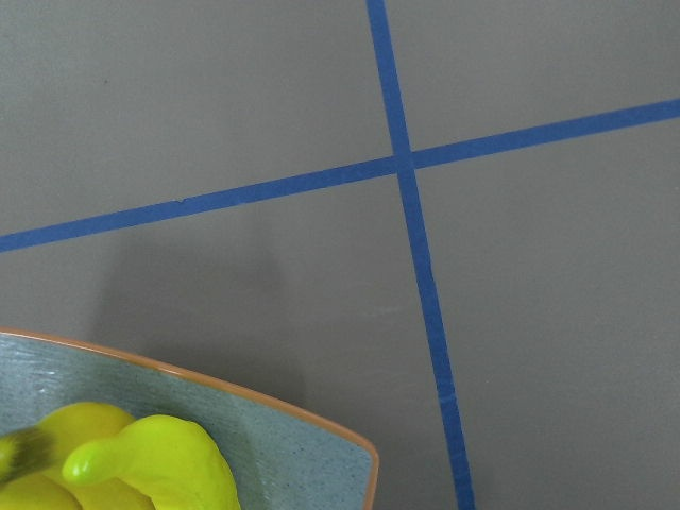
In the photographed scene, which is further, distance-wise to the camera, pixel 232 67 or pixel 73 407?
pixel 232 67

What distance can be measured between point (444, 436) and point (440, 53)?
0.719ft

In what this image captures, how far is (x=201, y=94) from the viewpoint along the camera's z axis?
0.29 m

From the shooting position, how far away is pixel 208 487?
9.17 inches

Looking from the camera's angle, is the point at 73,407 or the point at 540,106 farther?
the point at 540,106

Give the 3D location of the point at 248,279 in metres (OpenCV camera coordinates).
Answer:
(-0.055, 0.014, 0.294)

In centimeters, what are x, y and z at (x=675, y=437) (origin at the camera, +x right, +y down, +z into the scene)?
(18.8, 10.1, 27.5)

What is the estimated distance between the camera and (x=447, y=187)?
0.921 feet

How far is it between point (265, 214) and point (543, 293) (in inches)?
6.55

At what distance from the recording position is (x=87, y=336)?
1.002 ft

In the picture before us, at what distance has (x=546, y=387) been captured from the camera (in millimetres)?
281

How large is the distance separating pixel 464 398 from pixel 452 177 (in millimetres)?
127

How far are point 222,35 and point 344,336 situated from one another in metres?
0.19

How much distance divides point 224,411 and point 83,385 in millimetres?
75

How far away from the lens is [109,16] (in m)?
0.29

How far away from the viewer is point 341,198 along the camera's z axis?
0.29 m

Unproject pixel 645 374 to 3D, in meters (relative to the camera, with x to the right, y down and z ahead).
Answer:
(0.171, 0.066, 0.276)

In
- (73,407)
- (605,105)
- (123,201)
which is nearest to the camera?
(73,407)

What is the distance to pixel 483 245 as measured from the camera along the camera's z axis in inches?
11.04

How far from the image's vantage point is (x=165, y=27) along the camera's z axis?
0.957ft

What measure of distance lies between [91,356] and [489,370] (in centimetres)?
21.2

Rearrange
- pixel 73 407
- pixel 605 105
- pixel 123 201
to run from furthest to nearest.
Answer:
pixel 123 201 > pixel 605 105 > pixel 73 407

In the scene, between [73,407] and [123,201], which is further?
[123,201]
